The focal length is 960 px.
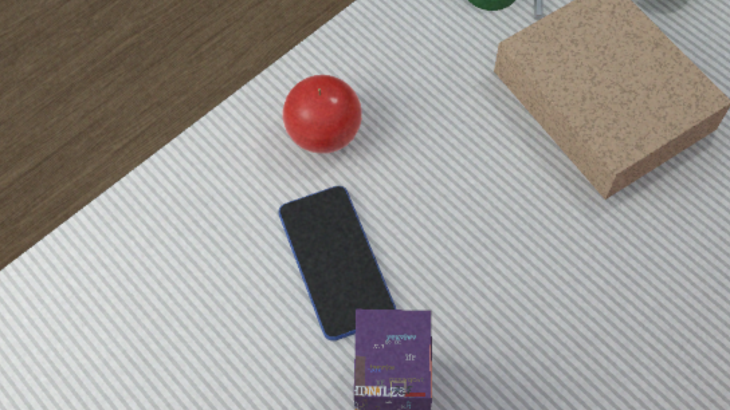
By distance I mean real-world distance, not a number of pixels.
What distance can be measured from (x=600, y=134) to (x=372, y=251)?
258 mm

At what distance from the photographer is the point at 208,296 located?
964 mm

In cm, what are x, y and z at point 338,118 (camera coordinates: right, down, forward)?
(-2.7, -8.8, 97.4)

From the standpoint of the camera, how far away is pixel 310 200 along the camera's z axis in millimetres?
1000

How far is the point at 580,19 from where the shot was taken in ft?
3.40

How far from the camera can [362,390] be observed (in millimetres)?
789

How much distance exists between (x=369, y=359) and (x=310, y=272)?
0.606 ft

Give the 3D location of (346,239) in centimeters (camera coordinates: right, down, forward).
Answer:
(-1.9, 3.5, 98.0)

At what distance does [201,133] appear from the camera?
1.05 metres

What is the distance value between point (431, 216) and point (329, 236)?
0.11 meters

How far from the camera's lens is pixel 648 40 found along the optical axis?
3.350ft

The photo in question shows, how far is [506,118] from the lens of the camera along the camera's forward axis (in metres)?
1.05

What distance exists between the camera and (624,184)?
1.00 metres

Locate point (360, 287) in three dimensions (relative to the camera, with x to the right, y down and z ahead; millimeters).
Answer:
(-5, 82, 957)

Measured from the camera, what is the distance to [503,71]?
1.05 meters
